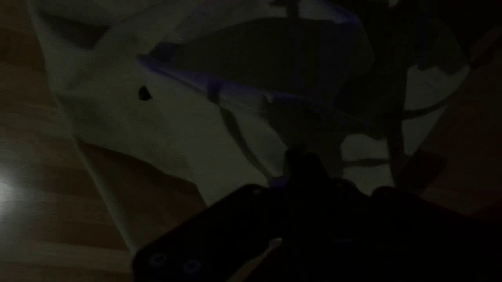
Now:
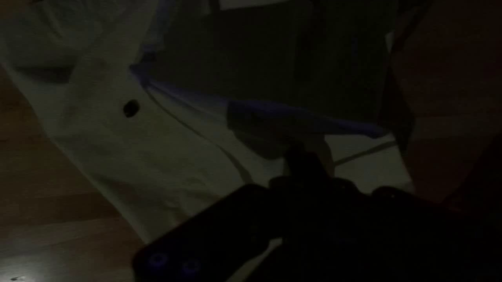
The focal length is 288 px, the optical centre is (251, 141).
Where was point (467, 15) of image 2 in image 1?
[482, 84]
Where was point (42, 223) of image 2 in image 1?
out of view
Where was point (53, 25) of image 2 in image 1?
out of view
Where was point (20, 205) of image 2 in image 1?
out of view
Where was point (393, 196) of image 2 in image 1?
on the gripper
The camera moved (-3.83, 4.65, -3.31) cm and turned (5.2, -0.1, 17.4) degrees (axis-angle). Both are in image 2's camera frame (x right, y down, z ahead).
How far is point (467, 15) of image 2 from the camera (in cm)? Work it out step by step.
Same point in image 1: (482, 84)
Lens distortion: small
Without the rotation = (482, 84) rotated by (-5.2, 0.1, -17.4) degrees = (454, 46)
Disparity in y = 46 - 15 = 31 px
Pixels from centre = 46 - 141 = -95 px
Depth = (focal length * move down - pixels from centre * move ahead) / disparity = (288 * 4.65 - (-95) * (-3.31)) / 31 = (1339.2 - 314.45) / 31 = 1024.75 / 31 = 33.1 cm
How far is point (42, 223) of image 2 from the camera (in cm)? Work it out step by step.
Same point in image 1: out of view, so can't triangulate
Depth by eye: about 26.3 cm
